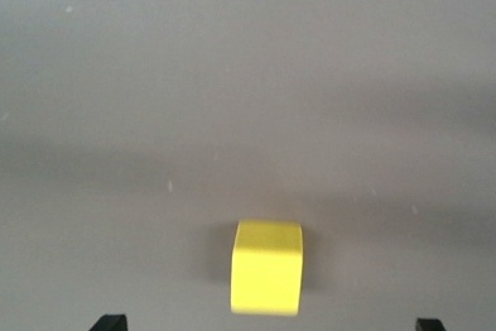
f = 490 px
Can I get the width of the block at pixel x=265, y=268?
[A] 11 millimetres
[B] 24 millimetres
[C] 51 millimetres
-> C
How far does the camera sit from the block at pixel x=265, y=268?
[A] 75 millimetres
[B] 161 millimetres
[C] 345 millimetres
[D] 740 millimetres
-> C
